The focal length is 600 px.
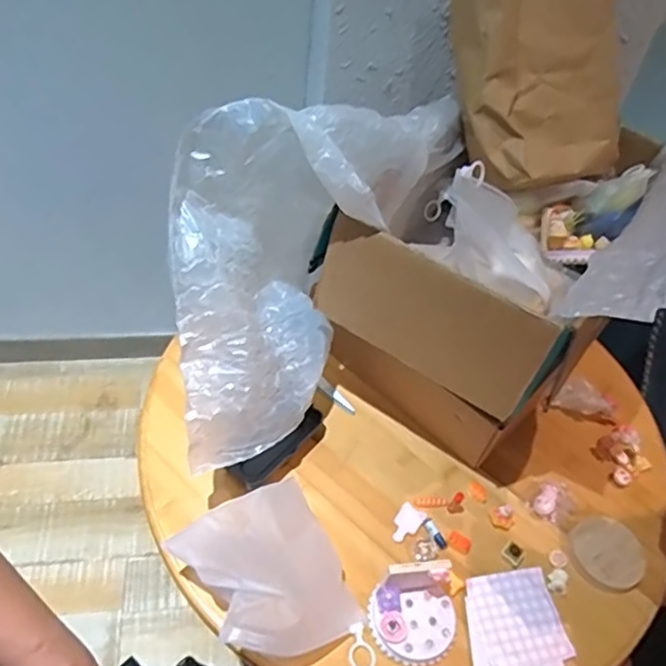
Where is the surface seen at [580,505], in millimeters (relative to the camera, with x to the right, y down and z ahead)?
(251, 175, 614)

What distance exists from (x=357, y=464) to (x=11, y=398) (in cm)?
88.5

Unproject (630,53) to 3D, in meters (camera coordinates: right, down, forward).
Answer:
(0.381, -0.359, 0.777)

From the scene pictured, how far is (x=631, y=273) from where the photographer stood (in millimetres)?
481

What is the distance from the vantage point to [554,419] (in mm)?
687

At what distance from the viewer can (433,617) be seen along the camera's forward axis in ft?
1.719

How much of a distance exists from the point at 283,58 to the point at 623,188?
0.501 m

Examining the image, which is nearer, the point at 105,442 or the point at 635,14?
the point at 635,14

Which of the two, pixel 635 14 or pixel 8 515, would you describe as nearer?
pixel 635 14

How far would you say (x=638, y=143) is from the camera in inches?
26.46

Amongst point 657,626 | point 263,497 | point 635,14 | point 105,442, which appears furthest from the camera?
point 105,442

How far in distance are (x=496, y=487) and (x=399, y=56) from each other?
516 mm

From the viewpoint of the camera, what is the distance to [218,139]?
0.499 meters

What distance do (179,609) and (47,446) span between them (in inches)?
16.07

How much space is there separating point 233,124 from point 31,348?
0.956m

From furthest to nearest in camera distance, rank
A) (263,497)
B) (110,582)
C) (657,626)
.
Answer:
(110,582)
(657,626)
(263,497)

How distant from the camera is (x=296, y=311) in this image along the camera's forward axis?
0.612 m

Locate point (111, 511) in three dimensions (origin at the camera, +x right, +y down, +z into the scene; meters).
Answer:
(-0.393, 0.318, 1.074)

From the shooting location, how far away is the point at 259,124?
1.589ft

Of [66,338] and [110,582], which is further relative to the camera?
[66,338]

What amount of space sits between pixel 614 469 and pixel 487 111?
0.399 metres

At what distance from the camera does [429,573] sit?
505 mm

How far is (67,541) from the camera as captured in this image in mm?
1043
